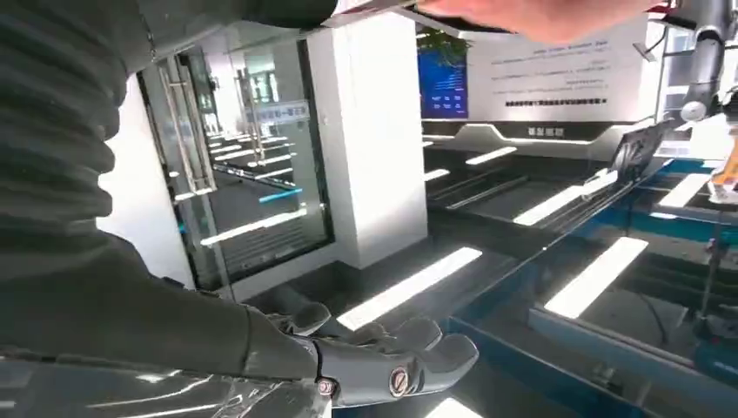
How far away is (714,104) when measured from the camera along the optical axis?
1.431 m

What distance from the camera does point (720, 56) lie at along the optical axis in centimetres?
139.5

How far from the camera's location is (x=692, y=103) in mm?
1450

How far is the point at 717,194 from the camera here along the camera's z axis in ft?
4.828

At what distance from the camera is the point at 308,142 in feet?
11.946

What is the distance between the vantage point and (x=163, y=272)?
9.567 feet
